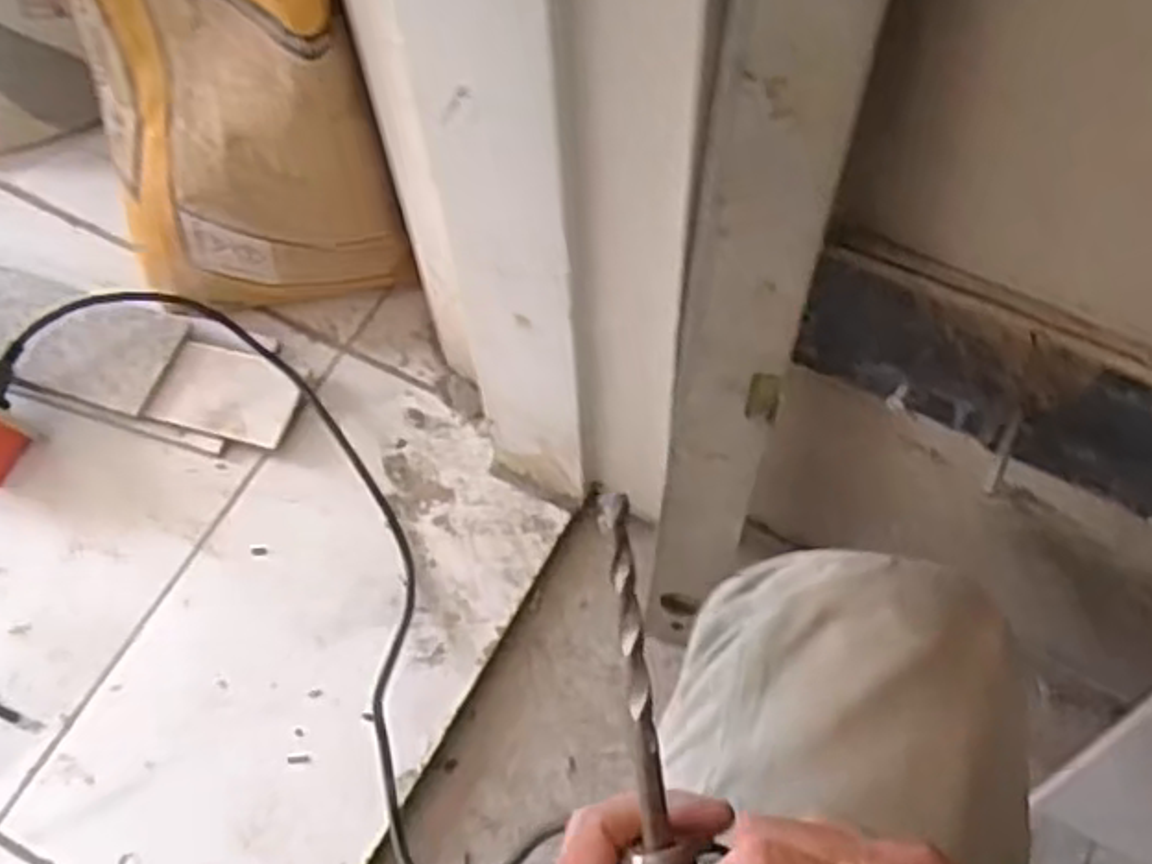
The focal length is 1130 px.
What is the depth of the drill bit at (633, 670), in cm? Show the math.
Opposite edges: (611, 491), (658, 848)
True span ~ 11.2 cm
Span in pixels = sqrt((658 - 611)**2 + (848 - 491)**2) = 360 px
Depth = focal length * true span / span in pixels = 1130 * 11.2 / 360 = 35.2 cm
